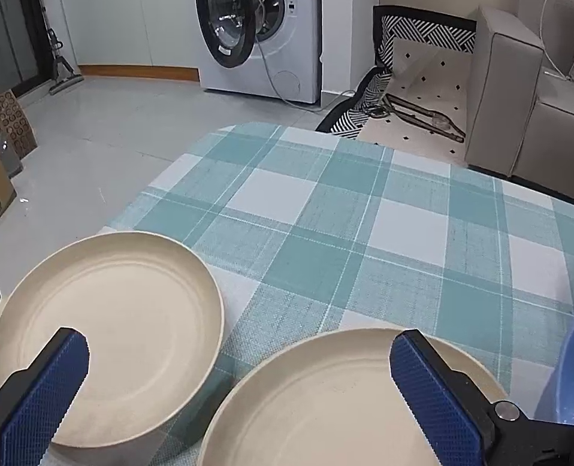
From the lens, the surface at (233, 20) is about 136.2 centimetres away.
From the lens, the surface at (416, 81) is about 176.5 centimetres away.
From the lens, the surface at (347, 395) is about 22.6 centimetres away.
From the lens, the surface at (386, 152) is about 45.4 centimetres away.
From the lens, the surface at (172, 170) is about 43.0 centimetres away.
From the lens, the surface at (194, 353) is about 24.7 centimetres away.
